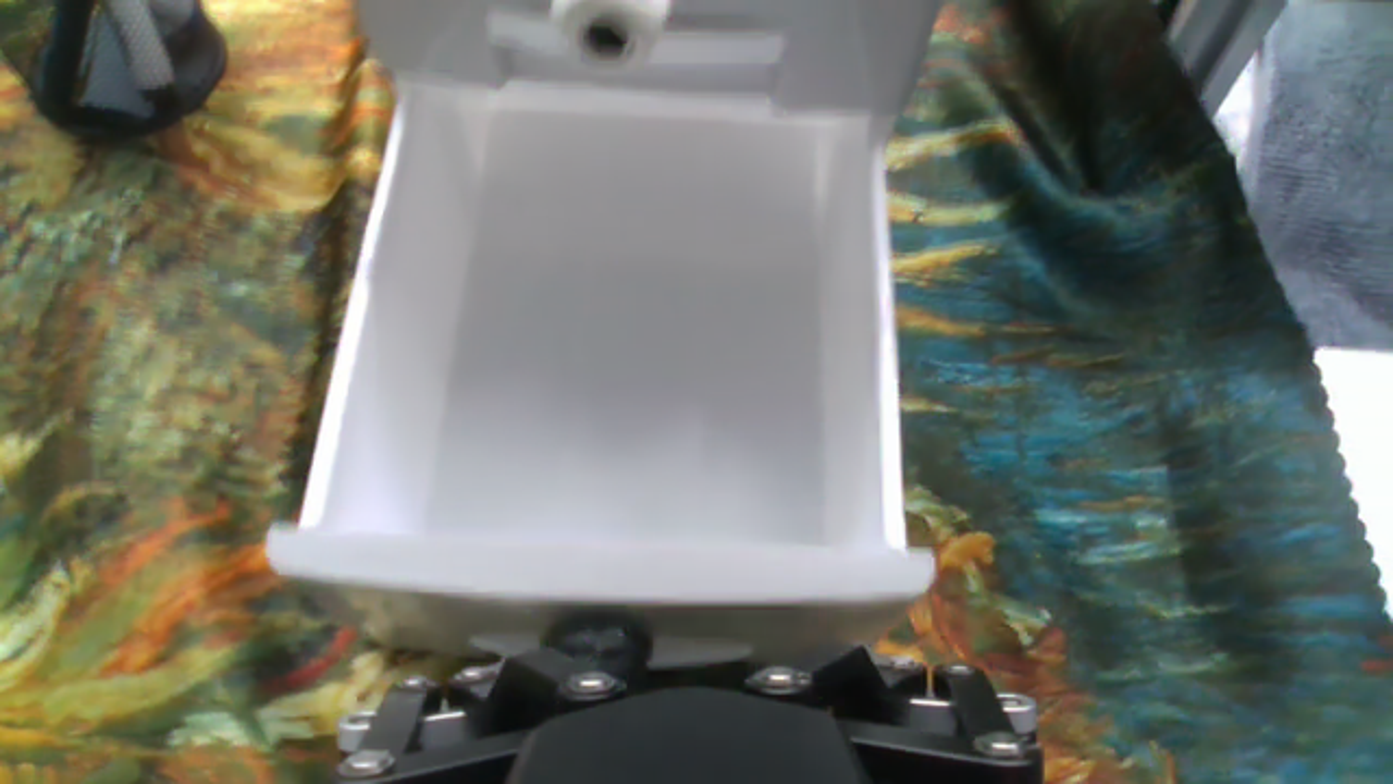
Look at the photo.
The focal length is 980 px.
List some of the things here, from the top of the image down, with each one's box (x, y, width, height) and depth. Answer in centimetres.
1. black mesh object: [0, 0, 226, 139]; 41.2 cm
2. colorful patterned cloth: [0, 0, 1393, 784]; 35.2 cm
3. gray towel: [1241, 2, 152, 349]; 39.2 cm

